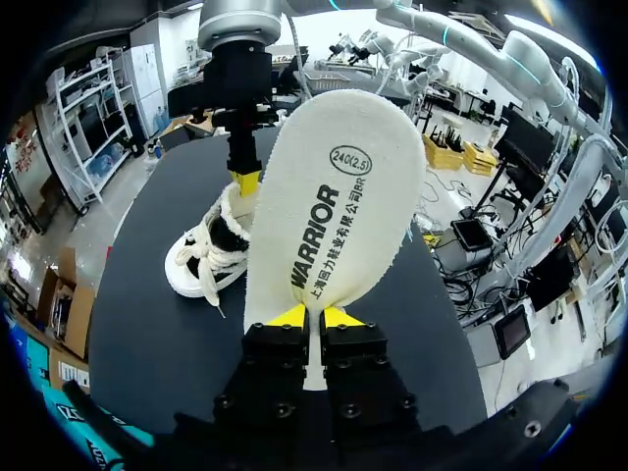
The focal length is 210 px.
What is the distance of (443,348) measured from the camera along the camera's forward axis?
0.22 meters

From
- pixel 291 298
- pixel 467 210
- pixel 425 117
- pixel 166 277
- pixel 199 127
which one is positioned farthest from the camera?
pixel 425 117

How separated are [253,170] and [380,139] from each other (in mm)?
194

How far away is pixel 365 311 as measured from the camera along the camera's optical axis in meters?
0.27

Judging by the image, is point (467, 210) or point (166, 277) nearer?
point (166, 277)

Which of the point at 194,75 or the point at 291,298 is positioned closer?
the point at 291,298

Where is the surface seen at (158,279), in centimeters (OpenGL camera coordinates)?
(-27.9, -8.5, -28.2)

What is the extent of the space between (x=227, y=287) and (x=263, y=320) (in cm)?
19.3

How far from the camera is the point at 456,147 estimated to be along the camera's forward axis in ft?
5.99

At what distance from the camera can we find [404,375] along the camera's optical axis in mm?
205

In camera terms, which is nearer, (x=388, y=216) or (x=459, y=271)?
(x=388, y=216)

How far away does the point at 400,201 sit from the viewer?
84 millimetres

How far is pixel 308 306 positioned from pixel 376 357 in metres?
0.05

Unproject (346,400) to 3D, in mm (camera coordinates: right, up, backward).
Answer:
(10, -53, -48)

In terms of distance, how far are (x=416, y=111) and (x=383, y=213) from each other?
2025mm

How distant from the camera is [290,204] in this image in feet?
0.30

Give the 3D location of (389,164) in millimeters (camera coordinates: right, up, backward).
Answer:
(30, 28, -80)

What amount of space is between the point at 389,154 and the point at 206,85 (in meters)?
0.19

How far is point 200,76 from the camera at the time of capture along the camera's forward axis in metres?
2.87

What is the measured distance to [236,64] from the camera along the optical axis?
0.15m

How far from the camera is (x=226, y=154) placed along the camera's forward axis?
528mm

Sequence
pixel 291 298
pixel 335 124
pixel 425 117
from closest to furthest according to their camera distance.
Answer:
pixel 335 124 < pixel 291 298 < pixel 425 117

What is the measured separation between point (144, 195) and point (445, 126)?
10.224 feet
